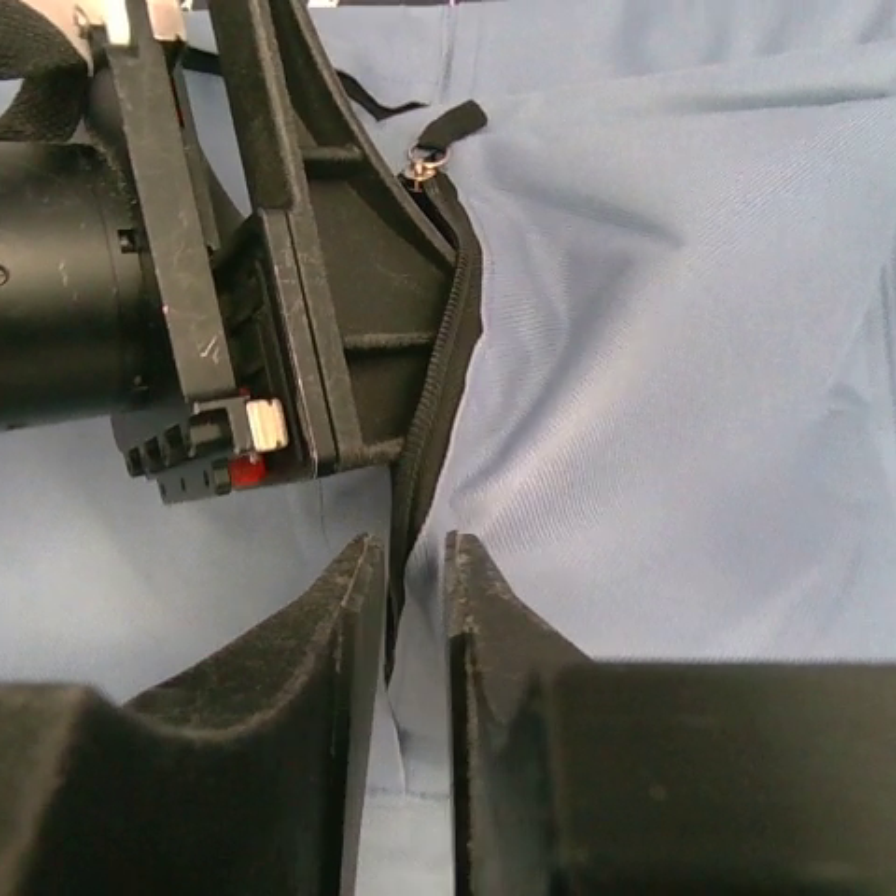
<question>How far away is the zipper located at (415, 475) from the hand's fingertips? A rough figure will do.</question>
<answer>Roughly 1 in.</answer>
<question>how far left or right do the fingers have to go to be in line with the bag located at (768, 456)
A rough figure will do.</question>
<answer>4 in to the right.</answer>
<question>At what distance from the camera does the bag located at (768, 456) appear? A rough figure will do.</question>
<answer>Roughly 9 in.</answer>
